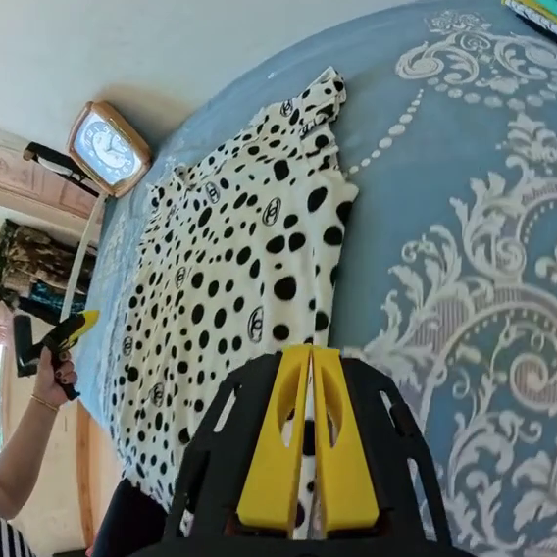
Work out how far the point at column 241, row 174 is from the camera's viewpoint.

42.0 centimeters

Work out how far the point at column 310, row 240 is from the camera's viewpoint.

26.6 centimeters

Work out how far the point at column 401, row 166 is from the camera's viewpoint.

25.2 centimeters

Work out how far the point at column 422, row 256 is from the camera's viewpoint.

20.4 centimeters

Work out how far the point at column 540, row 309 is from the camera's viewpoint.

13.0 centimeters

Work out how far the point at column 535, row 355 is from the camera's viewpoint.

12.2 centimeters

